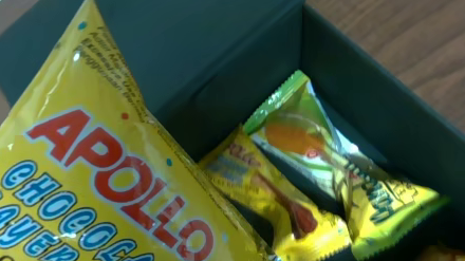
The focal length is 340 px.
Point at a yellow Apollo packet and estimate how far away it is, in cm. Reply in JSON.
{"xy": [310, 229], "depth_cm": 19.3}
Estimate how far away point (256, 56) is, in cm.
19.1
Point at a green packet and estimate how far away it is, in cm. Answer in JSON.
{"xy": [289, 127], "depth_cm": 21.5}
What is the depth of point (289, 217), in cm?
19.7
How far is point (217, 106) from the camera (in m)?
0.20
